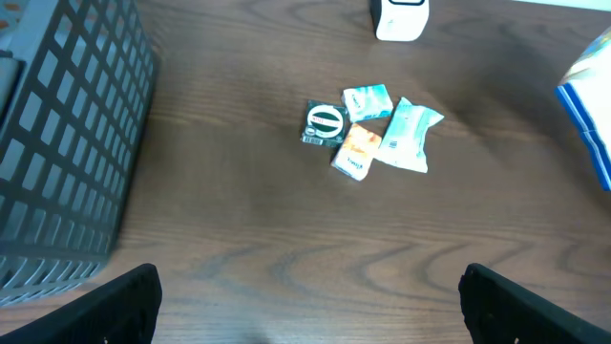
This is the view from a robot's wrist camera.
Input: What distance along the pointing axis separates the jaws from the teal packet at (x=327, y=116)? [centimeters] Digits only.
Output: 40.2
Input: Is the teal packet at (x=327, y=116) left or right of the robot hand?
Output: right
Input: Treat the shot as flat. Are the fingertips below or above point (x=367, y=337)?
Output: above
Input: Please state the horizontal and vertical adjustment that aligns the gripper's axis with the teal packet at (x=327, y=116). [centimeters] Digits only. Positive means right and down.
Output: 3.0, 6.2
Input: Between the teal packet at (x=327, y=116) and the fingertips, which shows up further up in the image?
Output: the teal packet at (x=327, y=116)
